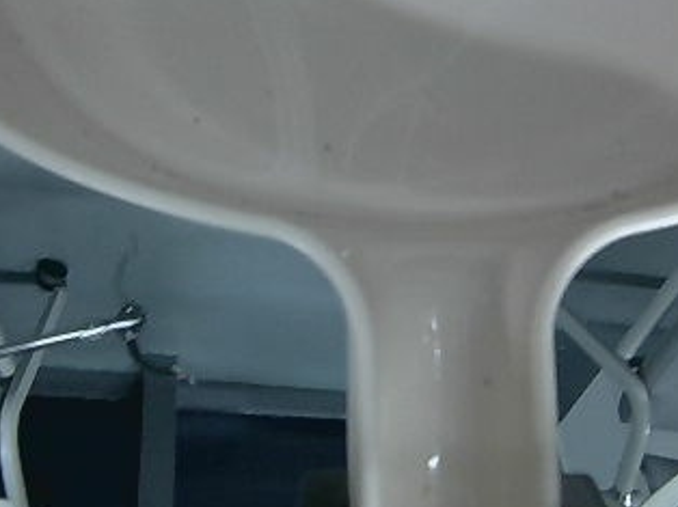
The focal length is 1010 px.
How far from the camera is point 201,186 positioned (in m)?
0.180

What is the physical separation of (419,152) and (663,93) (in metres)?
0.052

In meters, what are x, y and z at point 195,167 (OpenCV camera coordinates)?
(-0.028, -0.017, 0.199)

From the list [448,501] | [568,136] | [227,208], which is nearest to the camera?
[448,501]

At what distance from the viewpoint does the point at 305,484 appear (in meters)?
0.142

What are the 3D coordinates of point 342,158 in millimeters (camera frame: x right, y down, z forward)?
(1, -19, 207)

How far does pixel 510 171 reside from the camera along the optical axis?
0.668 ft

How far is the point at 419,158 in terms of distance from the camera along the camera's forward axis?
207 mm

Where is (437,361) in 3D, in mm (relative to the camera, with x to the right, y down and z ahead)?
(14, 15, 140)

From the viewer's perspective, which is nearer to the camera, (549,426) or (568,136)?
(549,426)

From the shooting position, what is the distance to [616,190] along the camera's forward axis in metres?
0.196

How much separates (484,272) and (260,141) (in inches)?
3.05

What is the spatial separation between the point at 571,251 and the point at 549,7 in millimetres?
89

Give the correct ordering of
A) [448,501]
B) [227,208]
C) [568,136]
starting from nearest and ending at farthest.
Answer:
[448,501]
[227,208]
[568,136]

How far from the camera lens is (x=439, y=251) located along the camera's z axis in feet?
0.483

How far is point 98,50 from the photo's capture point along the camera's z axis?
8.02 inches

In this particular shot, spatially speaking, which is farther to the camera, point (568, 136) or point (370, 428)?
point (568, 136)

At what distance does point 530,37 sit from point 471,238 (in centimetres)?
8.3

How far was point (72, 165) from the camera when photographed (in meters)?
0.152

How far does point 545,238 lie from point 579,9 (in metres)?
0.087

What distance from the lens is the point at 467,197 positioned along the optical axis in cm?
20.1

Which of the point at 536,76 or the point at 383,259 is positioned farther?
the point at 536,76
